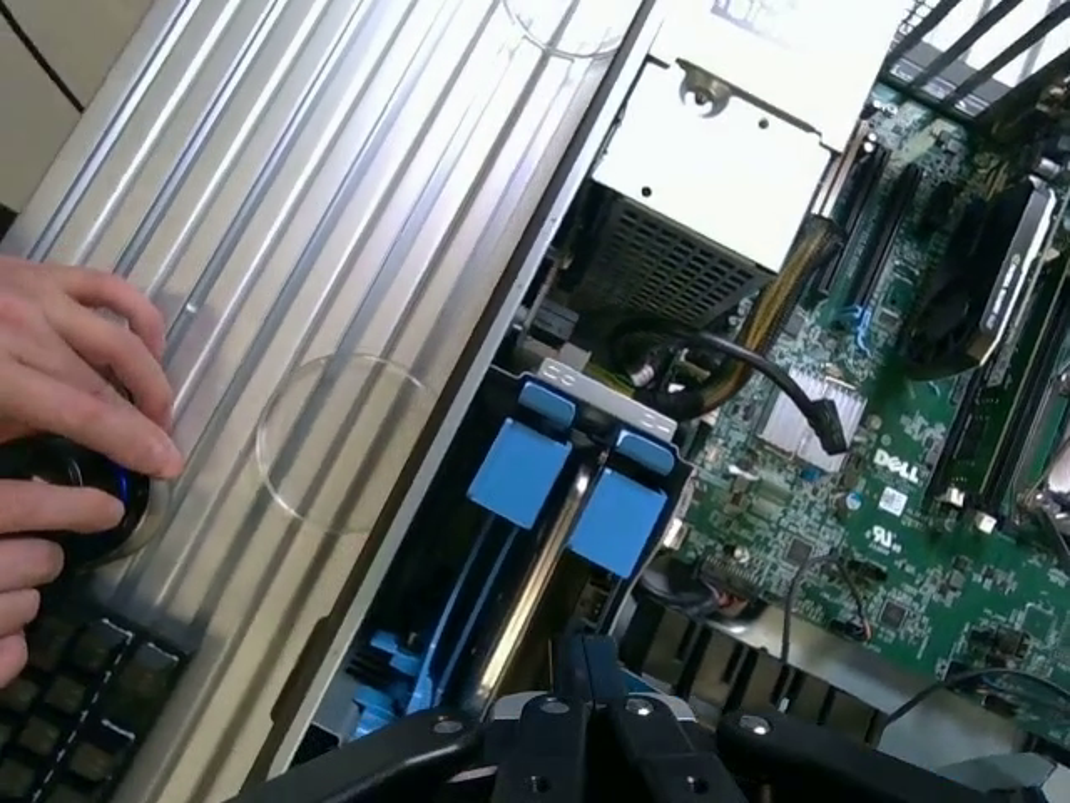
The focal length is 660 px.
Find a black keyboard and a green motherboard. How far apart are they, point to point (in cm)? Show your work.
Black keyboard: at (84, 706), depth: about 29.5 cm
Green motherboard: at (963, 593), depth: about 34.4 cm
Offset across the image: about 43.3 cm
Depth offset = 34.4 - 29.5 = 4.9 cm
Distance = sqrt(offset across the image^2 + depth offset^2) = sqrt(43.3^2 + 4.9^2) = 43.6 cm
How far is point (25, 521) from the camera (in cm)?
25.8
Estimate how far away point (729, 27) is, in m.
0.200
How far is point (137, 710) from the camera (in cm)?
30.3
